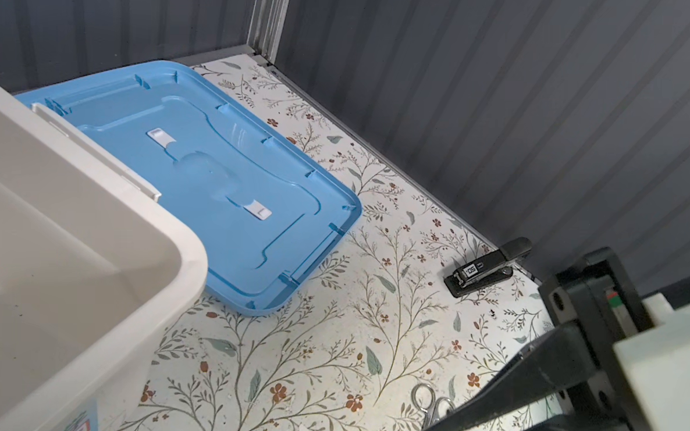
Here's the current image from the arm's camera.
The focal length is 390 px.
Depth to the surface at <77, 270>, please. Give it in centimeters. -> approx. 28.8 cm
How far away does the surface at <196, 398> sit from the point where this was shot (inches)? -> approx. 13.6 in
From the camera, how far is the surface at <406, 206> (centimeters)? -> approx. 62.6 cm
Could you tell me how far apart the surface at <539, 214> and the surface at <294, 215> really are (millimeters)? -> approx. 427 mm
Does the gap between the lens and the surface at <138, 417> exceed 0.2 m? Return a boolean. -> true
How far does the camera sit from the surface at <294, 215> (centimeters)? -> approx. 52.0 cm
